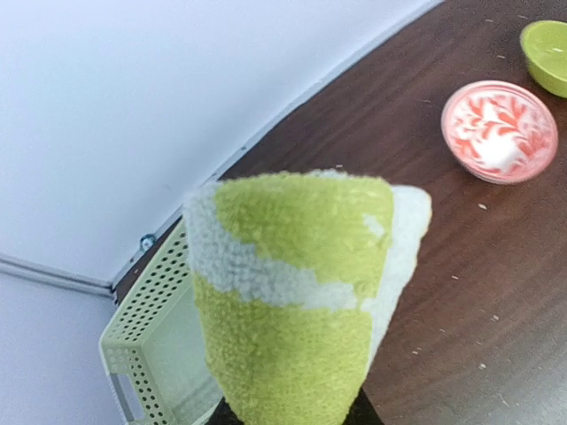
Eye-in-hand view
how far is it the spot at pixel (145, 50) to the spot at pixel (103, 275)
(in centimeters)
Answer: 48.8 centimeters
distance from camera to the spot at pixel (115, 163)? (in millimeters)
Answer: 404 millimeters
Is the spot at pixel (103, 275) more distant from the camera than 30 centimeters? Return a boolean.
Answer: true
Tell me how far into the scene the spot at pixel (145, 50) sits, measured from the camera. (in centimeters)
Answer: 30.6 centimeters
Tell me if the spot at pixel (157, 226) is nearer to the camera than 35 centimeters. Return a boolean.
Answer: false
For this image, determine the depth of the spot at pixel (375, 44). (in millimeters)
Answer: 407 millimeters
